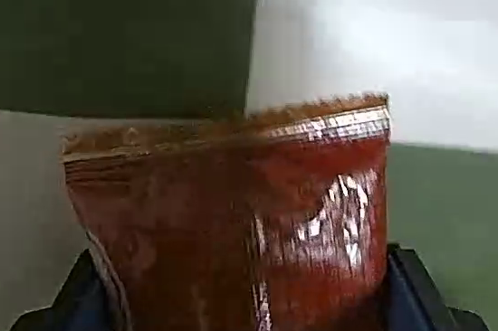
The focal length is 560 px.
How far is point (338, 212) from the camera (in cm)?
10.2
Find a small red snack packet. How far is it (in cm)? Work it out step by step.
Position in the image: (239, 241)
Endpoints: (113, 309), (383, 273)
Size in pixels = √((383 − 113)² + (309 − 273)²) = 272 px
Actual size ≈ 5.3 cm
Depth = focal length × actual size ÷ size in pixels = 560 × 5.3 ÷ 272 = 10.9 cm
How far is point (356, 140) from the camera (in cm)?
10.1
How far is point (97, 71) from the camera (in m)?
0.104
